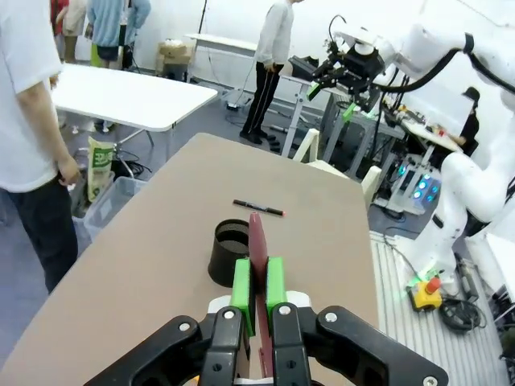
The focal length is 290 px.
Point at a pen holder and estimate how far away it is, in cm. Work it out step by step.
Position in the image: (231, 232)
Edge pixels: (223, 285), (235, 220)
Size in pixels = √((235 − 223)² + (285 − 220)²) = 66 px
Real size ≈ 12.5 cm
Depth = focal length × real size ÷ size in pixels = 290 × 12.5 ÷ 66 = 54.9 cm
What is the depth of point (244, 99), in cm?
384.0
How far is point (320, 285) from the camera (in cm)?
57.8
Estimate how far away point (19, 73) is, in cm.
44.8
